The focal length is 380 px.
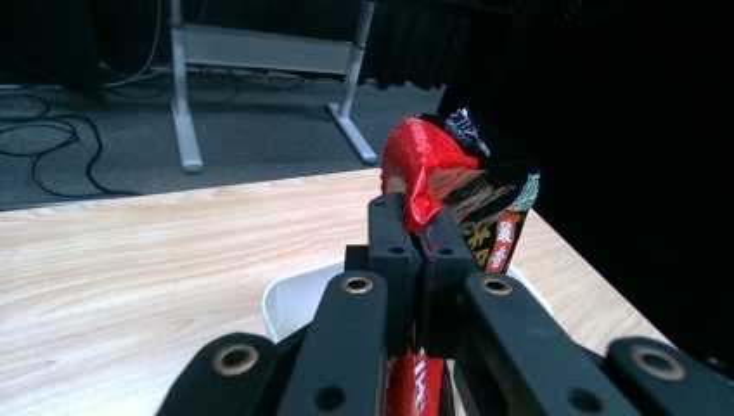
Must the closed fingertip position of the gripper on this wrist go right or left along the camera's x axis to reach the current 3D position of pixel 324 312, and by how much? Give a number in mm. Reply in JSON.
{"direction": "left", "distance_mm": 17}

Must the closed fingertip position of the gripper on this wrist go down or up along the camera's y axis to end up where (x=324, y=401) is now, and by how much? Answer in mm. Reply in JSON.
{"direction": "down", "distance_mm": 18}

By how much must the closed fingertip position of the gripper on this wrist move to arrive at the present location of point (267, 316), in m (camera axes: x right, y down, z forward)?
(-0.080, 0.068, 0.150)

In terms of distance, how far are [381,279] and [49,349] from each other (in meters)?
0.348

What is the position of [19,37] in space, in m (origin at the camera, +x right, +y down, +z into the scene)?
(-1.211, -0.596, 1.305)

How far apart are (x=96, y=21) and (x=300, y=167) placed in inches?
39.96

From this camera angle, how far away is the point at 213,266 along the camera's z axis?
386mm

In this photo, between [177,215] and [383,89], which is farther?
[383,89]

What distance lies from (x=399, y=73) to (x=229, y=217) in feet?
7.309

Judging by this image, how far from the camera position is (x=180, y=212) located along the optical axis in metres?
0.425

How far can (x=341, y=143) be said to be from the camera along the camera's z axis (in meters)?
1.807

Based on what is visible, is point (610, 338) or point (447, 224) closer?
point (447, 224)

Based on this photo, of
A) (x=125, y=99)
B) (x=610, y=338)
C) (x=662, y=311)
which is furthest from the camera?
(x=125, y=99)

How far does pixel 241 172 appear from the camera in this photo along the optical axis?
57.76 inches

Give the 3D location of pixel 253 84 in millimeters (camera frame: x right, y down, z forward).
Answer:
(-603, -659, 1987)

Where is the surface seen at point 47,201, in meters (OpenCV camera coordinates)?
(-0.974, -0.020, 1.134)

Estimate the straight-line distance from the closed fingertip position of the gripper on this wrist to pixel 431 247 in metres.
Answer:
0.029

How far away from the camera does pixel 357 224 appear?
488mm

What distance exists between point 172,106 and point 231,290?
156.2cm

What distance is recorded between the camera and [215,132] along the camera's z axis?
5.254 ft

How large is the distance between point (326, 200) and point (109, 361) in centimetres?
28.9

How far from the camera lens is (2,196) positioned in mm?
1106

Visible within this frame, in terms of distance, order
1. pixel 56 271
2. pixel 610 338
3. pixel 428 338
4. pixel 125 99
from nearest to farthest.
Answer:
pixel 428 338, pixel 56 271, pixel 610 338, pixel 125 99

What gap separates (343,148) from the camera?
1777 mm

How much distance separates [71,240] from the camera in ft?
1.192

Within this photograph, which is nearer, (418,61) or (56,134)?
(56,134)

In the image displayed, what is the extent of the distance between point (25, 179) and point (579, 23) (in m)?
1.742
